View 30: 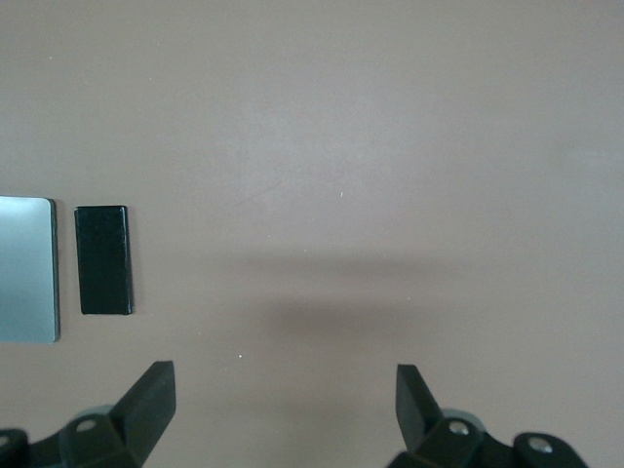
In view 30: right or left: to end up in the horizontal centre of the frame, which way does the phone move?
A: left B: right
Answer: B
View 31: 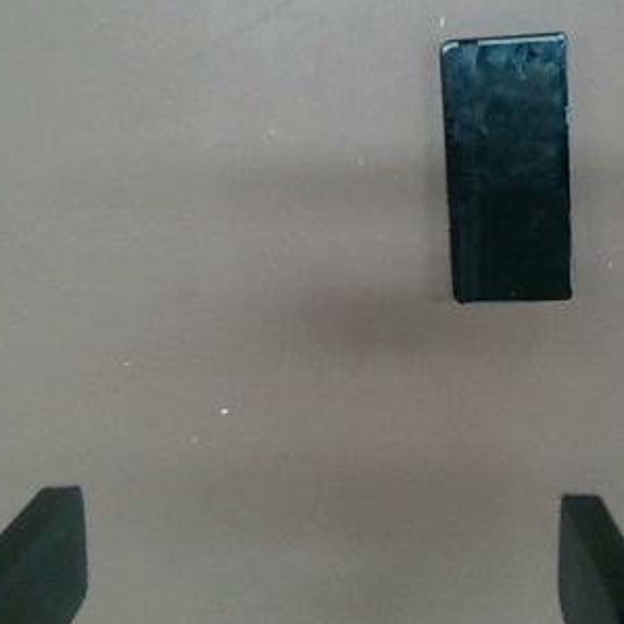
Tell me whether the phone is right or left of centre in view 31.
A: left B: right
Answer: B
